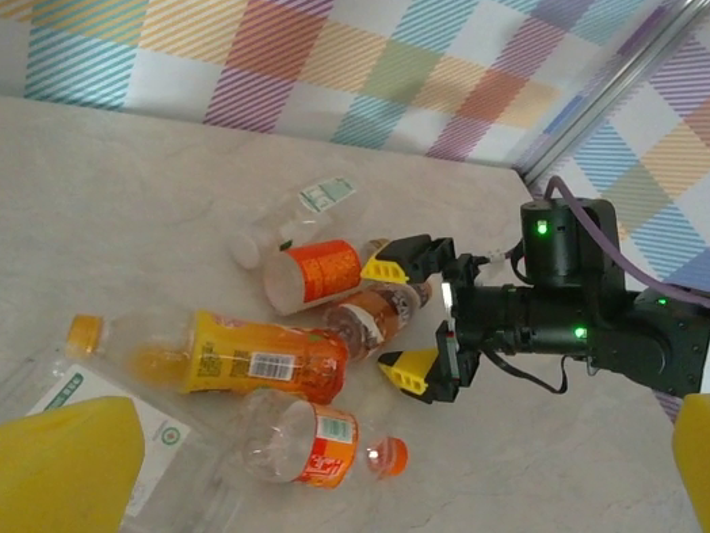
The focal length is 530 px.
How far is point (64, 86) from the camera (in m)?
0.526
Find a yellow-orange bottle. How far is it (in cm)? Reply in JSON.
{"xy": [183, 350], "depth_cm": 38.3}
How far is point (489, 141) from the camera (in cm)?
89.0
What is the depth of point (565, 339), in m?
0.406
